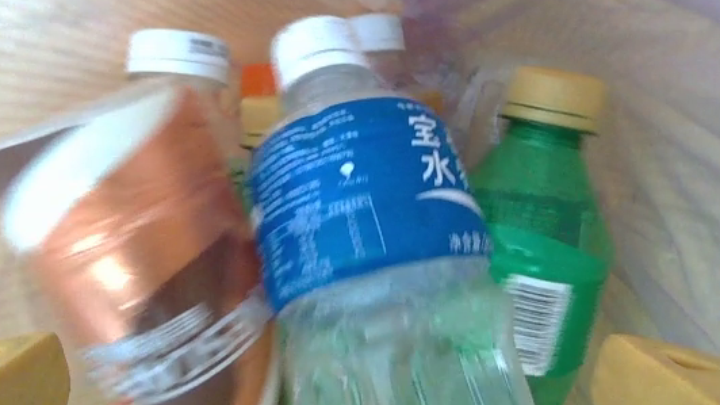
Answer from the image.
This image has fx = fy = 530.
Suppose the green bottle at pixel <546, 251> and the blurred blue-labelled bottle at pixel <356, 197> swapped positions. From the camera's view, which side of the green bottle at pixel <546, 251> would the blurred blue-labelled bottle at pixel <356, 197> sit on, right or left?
right
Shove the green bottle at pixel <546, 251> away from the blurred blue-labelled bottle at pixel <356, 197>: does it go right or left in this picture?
right
